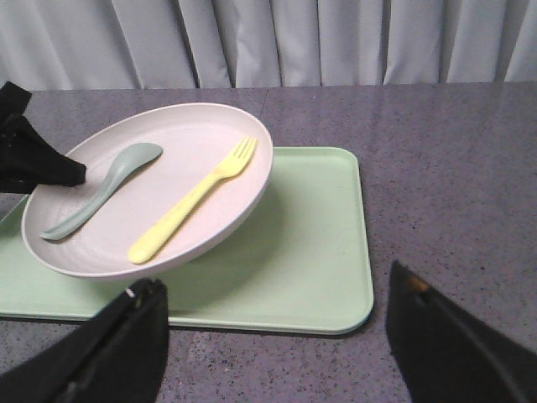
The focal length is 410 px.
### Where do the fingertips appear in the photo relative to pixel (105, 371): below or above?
above

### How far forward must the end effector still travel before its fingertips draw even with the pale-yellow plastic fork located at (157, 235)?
21.3 centimeters

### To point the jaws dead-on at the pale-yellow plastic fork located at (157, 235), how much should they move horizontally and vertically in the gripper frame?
left: 9.6 centimeters and down: 8.5 centimeters

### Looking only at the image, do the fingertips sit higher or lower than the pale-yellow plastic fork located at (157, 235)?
lower

